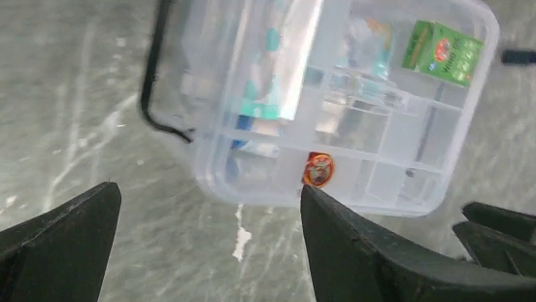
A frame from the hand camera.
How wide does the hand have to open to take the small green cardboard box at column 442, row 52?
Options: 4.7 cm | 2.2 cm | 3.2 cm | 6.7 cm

3.2 cm

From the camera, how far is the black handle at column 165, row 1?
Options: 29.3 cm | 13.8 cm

29.3 cm

